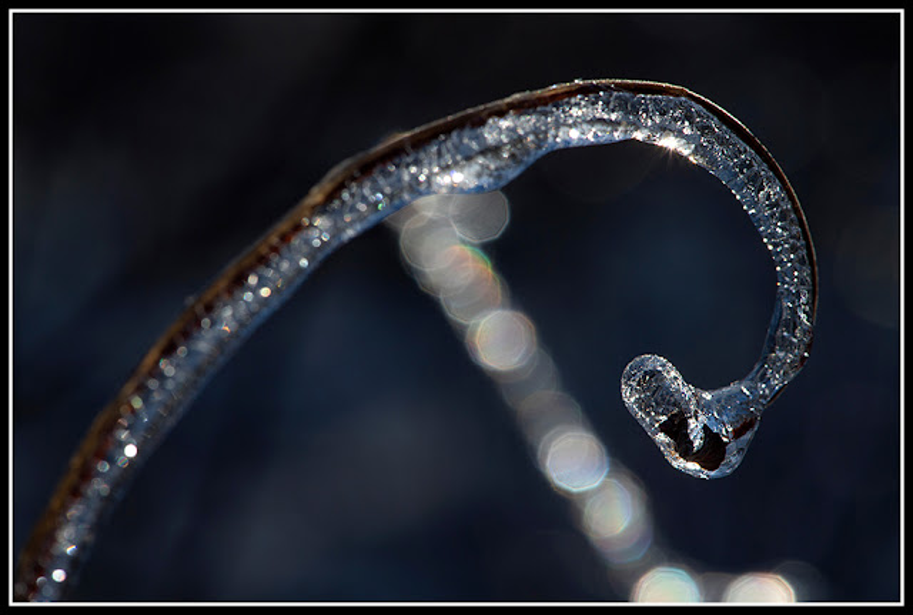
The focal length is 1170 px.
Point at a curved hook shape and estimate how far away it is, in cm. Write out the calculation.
Location: (391, 189)
Edge pixels: (37, 525), (785, 177)
Apparent span = sqrt((785 - 37)^2 + (525 - 177)^2) = 825 px
Actual span: about 5.5 cm
Distance from the camera = focal length * actual span / apparent span = 1170 * 5.5 / 825 = 7.8 cm
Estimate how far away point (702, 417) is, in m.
0.08
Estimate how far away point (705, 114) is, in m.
0.08
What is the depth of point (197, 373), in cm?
7.6
